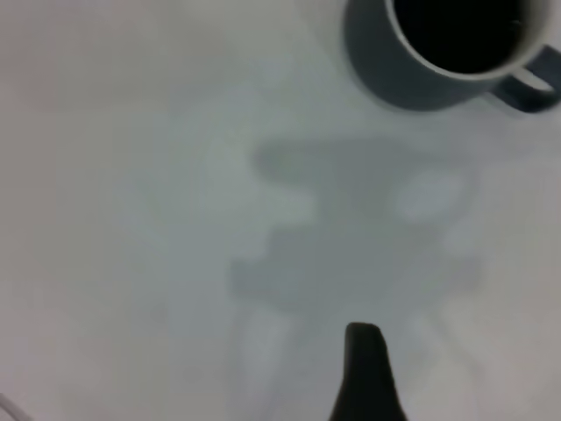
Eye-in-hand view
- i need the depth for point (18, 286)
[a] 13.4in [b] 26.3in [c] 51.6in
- [a] 13.4in
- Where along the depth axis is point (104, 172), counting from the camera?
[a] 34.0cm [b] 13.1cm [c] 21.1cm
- [a] 34.0cm
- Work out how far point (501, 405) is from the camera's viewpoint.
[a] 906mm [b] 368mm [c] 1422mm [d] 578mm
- [b] 368mm
